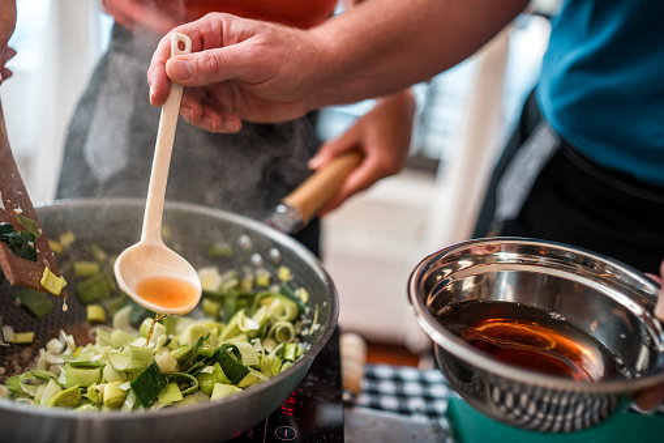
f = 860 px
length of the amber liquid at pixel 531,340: 6.2 inches
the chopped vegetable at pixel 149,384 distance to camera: 29.6 inches
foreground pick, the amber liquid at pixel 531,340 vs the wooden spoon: the amber liquid
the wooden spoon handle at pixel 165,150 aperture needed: 0.7 inches
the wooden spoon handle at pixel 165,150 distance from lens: 31.1 inches
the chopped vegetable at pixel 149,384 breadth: 1.0 inches
